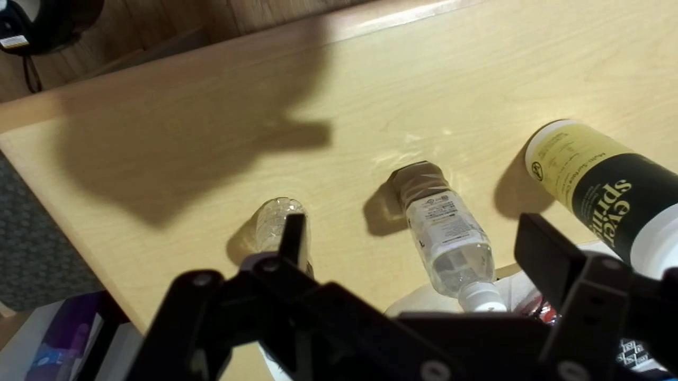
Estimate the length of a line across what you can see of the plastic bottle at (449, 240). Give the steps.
True size ≈ 5.8 cm
Endpoints: (419, 253), (481, 228)
Size in pixels = sqrt((481 - 419)^2 + (253 - 228)^2) = 67 px
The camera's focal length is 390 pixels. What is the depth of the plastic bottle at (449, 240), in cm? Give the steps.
Distance = focal length * true size / size in pixels = 390 * 5.8 / 67 = 33.8 cm
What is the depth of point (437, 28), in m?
0.400
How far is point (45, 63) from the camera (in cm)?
106.3
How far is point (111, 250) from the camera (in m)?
0.488
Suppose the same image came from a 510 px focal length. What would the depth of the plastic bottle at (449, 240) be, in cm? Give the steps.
Distance = focal length * true size / size in pixels = 510 * 5.8 / 67 = 44.1 cm
